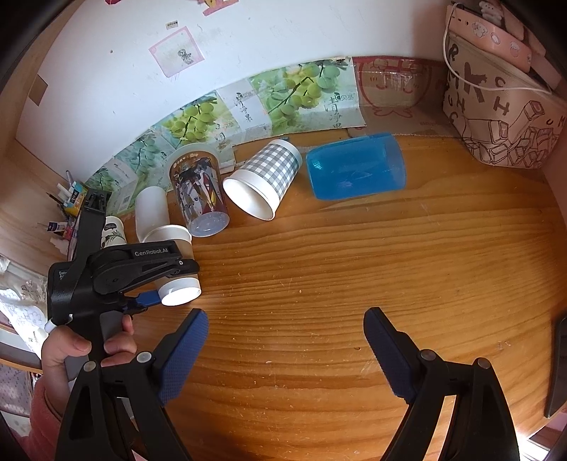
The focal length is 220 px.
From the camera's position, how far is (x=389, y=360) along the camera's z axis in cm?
7.9

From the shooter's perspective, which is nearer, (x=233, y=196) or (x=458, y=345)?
(x=458, y=345)

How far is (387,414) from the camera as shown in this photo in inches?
5.98

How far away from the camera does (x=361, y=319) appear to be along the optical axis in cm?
19.7

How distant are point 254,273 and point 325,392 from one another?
15.2 centimetres

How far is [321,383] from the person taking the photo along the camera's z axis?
0.606 ft

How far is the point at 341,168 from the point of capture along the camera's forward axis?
209 millimetres

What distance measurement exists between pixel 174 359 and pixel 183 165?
25.6cm

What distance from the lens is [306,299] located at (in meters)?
0.222

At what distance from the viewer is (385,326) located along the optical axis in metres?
0.090

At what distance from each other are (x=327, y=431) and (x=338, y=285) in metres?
0.157

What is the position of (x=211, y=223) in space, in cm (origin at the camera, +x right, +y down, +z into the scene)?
(-9.5, -3.3, 26.4)

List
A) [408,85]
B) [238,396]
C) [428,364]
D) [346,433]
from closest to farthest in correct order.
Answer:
1. [428,364]
2. [346,433]
3. [238,396]
4. [408,85]

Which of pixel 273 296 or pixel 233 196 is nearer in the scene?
pixel 273 296

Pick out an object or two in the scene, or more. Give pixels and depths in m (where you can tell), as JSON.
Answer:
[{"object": "patterned bag", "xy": [503, 114]}, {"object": "blue plastic cup", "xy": [354, 165], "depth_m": 0.203}]

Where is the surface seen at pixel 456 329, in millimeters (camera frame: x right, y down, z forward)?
(170, 80, 160)

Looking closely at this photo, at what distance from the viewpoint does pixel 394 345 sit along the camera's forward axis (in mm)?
77

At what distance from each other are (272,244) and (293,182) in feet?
0.296
